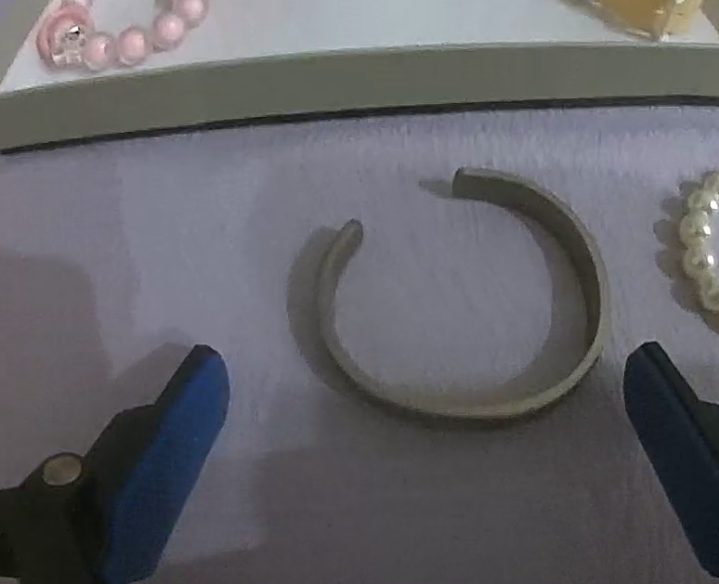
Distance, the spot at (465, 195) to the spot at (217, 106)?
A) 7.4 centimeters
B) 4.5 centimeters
A)
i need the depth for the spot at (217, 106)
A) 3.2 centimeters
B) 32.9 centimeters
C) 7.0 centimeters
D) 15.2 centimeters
D)
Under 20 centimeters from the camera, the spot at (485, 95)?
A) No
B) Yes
B)
